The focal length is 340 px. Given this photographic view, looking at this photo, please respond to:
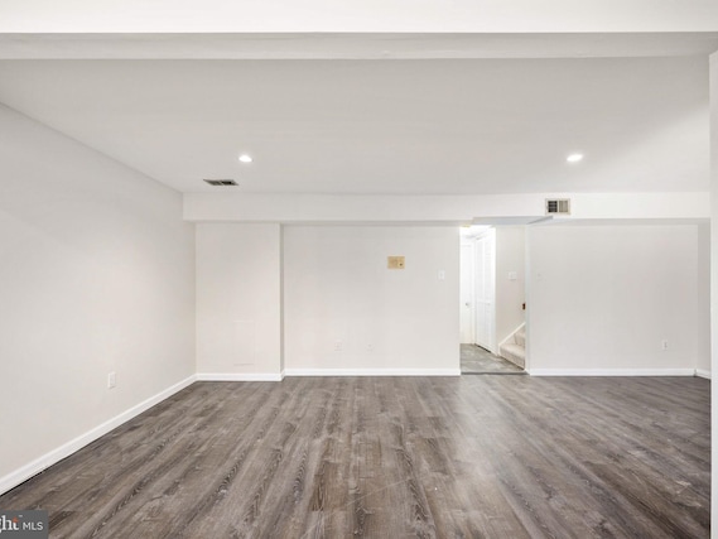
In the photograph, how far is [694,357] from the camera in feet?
15.6

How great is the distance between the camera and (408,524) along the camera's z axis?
188 centimetres

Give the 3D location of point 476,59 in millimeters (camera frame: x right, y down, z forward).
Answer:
(570, -1017, 1658)

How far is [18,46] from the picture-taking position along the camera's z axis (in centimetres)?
133

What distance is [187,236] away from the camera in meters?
4.50

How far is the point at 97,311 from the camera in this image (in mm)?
2980

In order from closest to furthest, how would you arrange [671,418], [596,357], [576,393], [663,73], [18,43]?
[18,43] < [663,73] < [671,418] < [576,393] < [596,357]

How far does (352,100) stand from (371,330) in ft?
11.3

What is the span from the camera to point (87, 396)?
9.35ft

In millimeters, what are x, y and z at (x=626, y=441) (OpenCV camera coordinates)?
(2253, 1444, 2857)

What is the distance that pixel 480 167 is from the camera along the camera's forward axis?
10.8 feet

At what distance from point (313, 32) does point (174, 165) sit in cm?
259

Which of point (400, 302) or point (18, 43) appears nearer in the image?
point (18, 43)

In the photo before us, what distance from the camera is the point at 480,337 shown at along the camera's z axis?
23.2 ft

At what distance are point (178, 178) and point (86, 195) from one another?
3.20 feet

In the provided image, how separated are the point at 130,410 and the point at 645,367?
21.0ft

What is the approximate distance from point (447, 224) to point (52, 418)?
14.3ft

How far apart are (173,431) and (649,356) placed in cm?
600

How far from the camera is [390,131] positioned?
2473 mm

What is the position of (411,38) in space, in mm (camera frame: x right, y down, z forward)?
(198, -858, 1274)

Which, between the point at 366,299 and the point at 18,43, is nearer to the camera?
the point at 18,43

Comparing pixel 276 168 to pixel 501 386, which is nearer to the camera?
pixel 276 168

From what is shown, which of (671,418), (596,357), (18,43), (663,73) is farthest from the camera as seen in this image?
(596,357)
